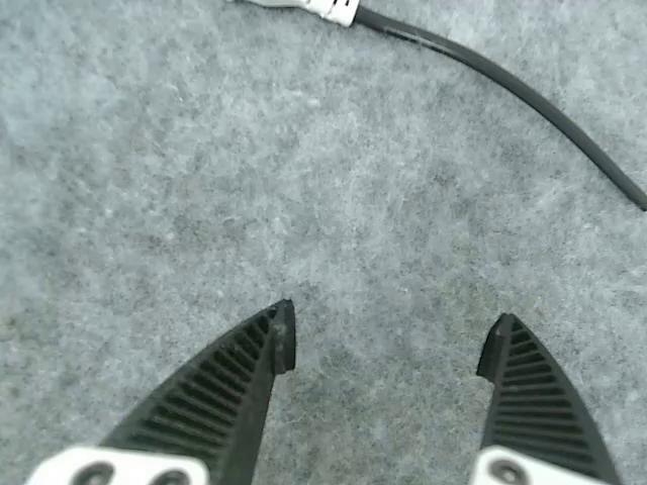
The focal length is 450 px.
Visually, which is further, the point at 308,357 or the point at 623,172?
the point at 623,172

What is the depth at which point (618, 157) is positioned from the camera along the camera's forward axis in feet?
0.525

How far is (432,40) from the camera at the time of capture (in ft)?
0.460

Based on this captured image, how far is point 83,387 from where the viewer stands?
118mm

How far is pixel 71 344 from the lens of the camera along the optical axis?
0.383 ft

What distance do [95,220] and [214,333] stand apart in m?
0.043

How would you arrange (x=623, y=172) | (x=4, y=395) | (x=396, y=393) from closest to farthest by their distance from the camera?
(x=4, y=395)
(x=396, y=393)
(x=623, y=172)

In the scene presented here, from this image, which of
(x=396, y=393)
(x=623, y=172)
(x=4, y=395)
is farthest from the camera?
(x=623, y=172)

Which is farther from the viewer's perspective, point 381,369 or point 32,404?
point 381,369

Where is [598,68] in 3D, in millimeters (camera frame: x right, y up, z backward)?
(92, 60, -158)

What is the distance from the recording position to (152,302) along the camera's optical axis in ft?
0.400

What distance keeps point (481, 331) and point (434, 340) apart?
1.7cm

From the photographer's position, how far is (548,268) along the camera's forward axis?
6.02 inches

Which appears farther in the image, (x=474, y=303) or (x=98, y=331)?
(x=474, y=303)

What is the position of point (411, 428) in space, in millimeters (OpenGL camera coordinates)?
(24, -57, -140)

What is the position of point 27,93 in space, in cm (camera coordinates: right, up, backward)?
(-7.7, 3.8, -11.5)

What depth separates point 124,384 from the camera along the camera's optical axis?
0.394ft

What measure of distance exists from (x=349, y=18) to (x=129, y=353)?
111 millimetres

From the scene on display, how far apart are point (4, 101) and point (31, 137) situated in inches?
0.43

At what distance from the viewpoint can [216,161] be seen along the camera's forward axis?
12.6cm

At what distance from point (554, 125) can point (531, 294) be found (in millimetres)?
57

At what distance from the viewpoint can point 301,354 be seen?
13.2cm
